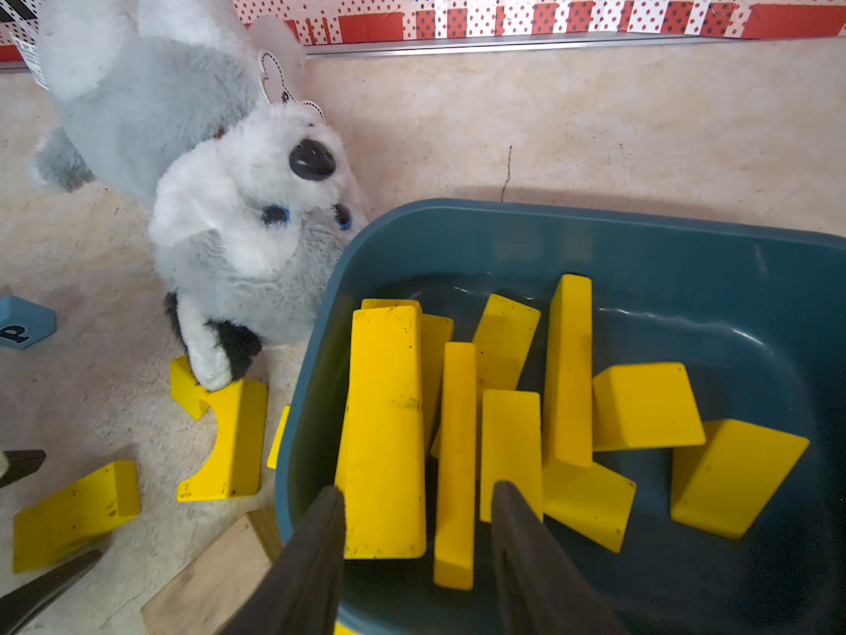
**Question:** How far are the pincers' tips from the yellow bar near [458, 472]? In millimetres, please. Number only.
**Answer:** 57

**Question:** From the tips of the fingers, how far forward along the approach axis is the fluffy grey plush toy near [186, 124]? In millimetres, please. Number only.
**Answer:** 137

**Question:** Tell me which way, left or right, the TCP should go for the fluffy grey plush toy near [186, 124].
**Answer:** left

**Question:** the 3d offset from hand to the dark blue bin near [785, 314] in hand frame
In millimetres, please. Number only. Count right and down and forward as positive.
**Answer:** 179, -10, 93

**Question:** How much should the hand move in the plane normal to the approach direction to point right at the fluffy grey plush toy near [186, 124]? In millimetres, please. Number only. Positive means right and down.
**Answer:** -118, -87

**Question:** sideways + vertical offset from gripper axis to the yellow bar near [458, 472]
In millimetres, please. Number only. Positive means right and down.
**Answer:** 17, 34

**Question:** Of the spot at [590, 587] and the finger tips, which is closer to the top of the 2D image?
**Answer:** the finger tips

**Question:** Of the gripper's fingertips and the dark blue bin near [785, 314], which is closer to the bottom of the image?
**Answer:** the gripper's fingertips

